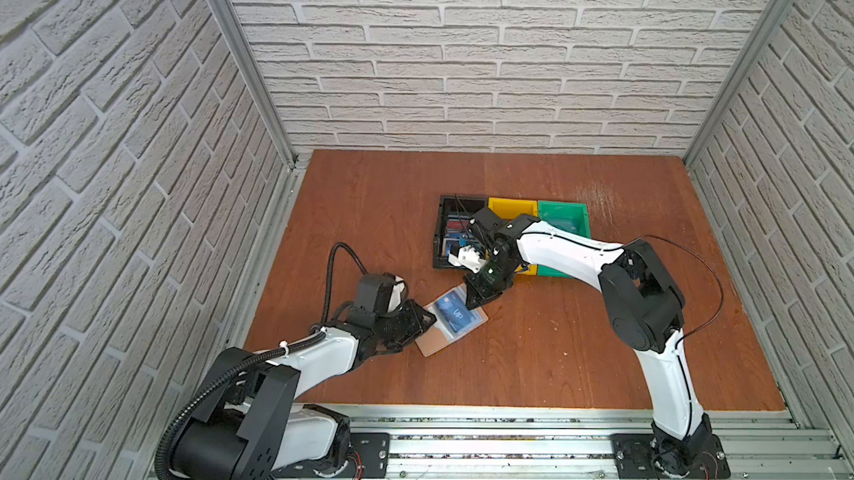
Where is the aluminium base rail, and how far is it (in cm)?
(436, 451), 77.1 cm
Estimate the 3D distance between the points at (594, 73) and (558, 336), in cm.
66.0
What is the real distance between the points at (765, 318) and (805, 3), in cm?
68.8
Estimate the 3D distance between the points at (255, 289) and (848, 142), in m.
1.25
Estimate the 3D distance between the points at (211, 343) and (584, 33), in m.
1.09
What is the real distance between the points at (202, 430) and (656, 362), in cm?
56.0
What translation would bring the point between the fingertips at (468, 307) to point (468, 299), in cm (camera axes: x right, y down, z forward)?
0.1, -2.2, -1.7
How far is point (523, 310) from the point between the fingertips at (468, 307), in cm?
12.8
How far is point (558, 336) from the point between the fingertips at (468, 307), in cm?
20.5
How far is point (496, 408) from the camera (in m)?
0.82
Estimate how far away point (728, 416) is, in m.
0.82
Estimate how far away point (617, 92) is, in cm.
112.6
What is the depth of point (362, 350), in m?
0.67
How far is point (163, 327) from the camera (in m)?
0.76
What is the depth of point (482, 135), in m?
1.23
